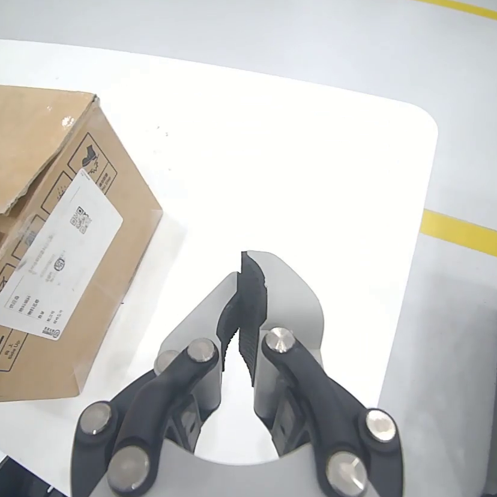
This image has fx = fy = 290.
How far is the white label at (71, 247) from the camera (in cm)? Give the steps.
Physical size: about 12.9 cm
Edges: (19, 330), (104, 195)
Apparent size = sqrt((104 - 19)^2 + (330 - 195)^2) = 160 px
Distance from the camera = focal length * physical size / apparent size = 290 * 12.9 / 160 = 23.4 cm
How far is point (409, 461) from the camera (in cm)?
74.4
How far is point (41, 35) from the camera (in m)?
1.61
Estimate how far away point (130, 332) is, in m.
0.33
